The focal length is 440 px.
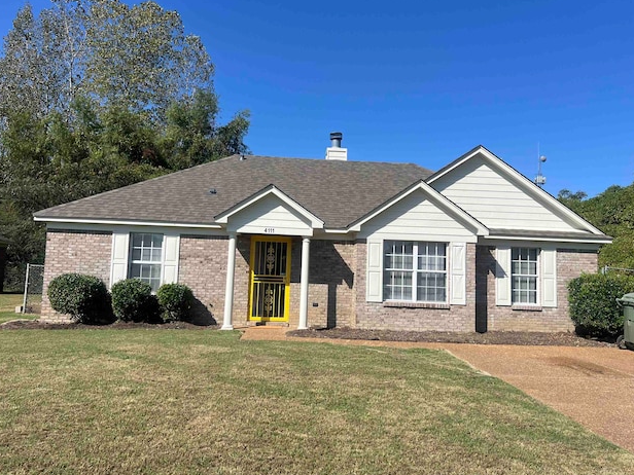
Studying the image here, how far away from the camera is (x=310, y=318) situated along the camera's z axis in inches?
492

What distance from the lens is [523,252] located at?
13262 millimetres

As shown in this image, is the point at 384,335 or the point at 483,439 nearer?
the point at 483,439

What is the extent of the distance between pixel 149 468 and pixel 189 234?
949 cm

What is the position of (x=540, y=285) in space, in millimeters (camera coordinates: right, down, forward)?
(6698, 1434, 13027)

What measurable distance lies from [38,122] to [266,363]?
28.3 metres

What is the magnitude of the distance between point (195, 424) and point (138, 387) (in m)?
1.67

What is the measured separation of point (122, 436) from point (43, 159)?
28296 mm

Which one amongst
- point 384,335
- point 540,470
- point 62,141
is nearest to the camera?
point 540,470

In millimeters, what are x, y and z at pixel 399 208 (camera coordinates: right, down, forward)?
(2355, -832, 12389)

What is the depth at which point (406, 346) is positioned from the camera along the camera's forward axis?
10067mm

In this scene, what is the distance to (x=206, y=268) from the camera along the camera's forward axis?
1255cm

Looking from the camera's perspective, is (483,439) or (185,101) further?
(185,101)

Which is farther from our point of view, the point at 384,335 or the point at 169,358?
the point at 384,335

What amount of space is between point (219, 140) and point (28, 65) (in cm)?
1501

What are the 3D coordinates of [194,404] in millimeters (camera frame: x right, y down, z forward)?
(-1478, 2009, 5204)

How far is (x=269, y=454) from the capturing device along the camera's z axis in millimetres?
3970

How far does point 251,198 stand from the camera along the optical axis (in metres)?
11.8

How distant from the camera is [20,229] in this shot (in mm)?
27289

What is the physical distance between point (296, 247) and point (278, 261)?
2.29 feet

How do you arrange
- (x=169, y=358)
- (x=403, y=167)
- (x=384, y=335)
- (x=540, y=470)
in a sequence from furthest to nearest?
(x=403, y=167), (x=384, y=335), (x=169, y=358), (x=540, y=470)

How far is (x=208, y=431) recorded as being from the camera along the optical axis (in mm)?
4424

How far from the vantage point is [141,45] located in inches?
1280
